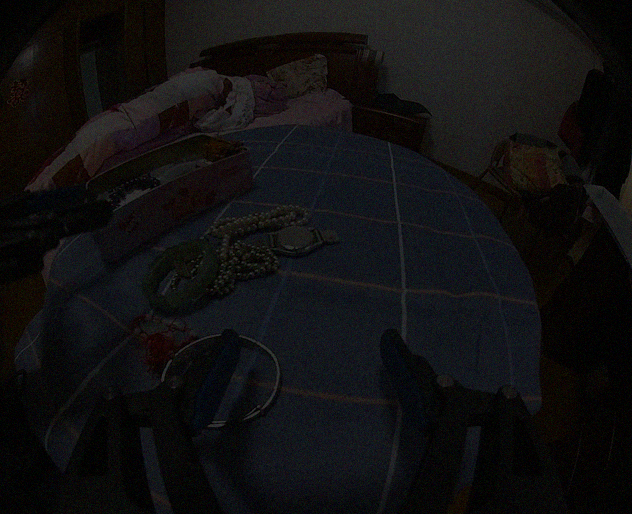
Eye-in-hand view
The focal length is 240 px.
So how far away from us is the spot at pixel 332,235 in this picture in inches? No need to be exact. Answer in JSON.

{"answer_in": 9}

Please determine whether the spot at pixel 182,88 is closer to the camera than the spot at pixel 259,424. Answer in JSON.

{"answer": false}

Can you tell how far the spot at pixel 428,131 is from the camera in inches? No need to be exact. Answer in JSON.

{"answer_in": 63}

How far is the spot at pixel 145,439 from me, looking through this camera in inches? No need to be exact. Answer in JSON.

{"answer_in": 4}

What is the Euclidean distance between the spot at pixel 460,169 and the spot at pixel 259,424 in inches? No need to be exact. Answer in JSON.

{"answer_in": 91}

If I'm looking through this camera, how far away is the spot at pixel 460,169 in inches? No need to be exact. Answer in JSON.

{"answer_in": 67}

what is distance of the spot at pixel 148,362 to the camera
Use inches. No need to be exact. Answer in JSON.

{"answer_in": 5}

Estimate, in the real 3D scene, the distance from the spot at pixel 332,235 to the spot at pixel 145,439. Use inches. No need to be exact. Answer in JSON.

{"answer_in": 8}

